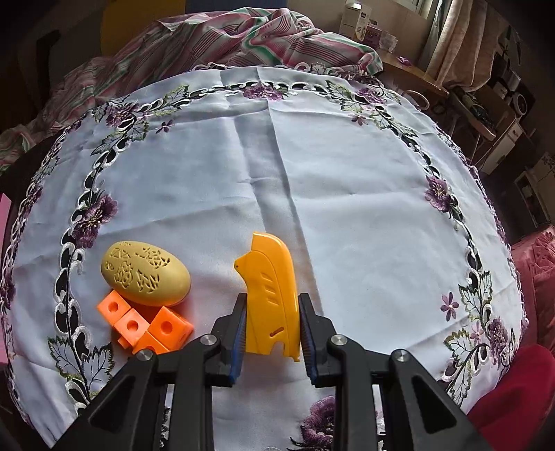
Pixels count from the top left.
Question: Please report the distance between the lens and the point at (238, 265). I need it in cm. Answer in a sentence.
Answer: The z-distance from the camera to the point at (238, 265) is 11.6 centimeters.

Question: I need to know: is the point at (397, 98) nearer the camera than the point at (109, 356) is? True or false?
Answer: false

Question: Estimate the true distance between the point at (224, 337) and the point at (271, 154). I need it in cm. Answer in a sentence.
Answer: The point at (271, 154) lies at a distance from the point at (224, 337) of about 17.9 centimeters.

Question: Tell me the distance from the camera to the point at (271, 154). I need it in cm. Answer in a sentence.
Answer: The camera is separated from the point at (271, 154) by 20.4 centimeters.

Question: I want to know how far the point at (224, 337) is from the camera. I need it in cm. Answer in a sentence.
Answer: The point at (224, 337) appears at a camera distance of 8.1 centimeters.

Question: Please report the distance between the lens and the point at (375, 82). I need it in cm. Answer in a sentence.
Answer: The point at (375, 82) lies at roughly 33.8 centimeters from the camera.

